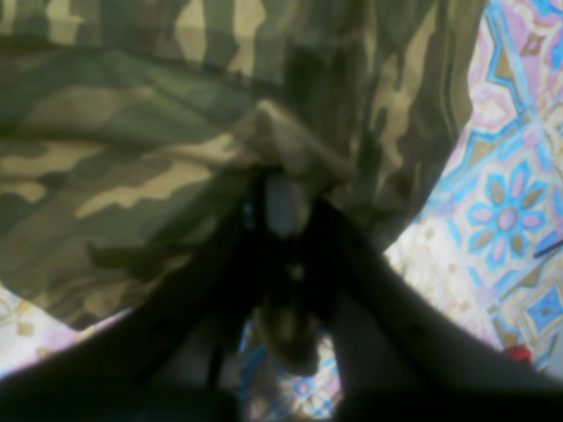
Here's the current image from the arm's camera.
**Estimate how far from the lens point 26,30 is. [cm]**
11.7cm

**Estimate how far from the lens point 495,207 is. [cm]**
20.8cm

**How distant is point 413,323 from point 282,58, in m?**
0.118m

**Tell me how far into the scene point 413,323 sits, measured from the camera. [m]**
0.060m

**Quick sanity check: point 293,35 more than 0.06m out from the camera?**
yes

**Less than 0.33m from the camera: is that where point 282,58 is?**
yes

